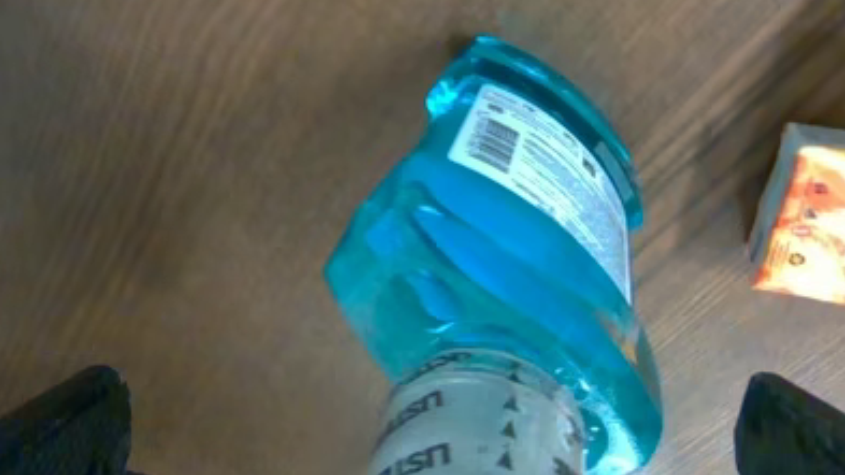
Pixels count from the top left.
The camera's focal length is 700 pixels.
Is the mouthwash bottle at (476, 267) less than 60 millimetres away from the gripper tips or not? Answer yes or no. yes
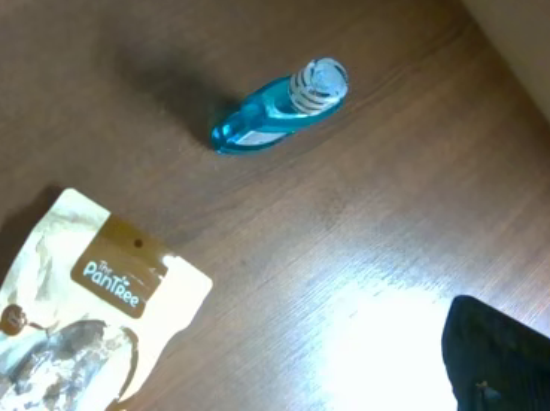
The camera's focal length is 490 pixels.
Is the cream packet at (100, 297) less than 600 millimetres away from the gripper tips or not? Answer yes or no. yes
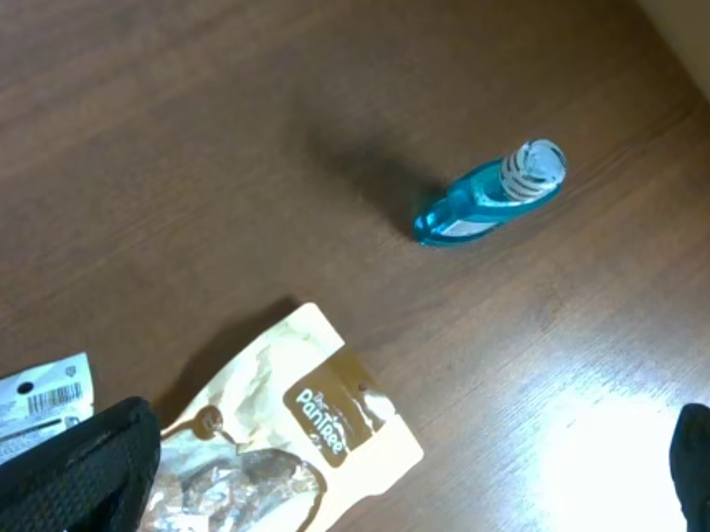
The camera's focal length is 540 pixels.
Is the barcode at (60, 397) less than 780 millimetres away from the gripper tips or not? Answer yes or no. yes
